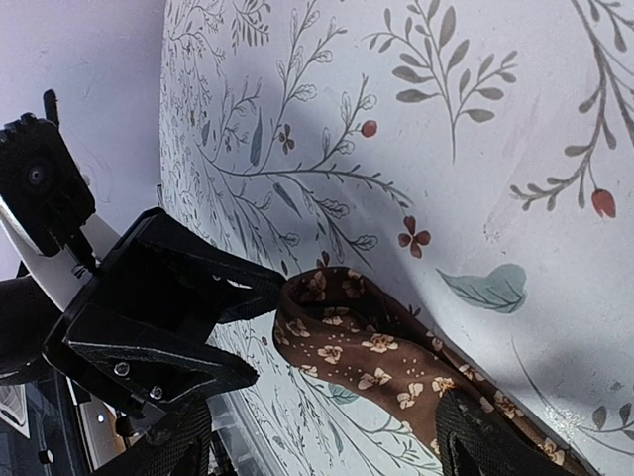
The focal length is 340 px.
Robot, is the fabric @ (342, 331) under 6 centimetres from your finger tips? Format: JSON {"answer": true}
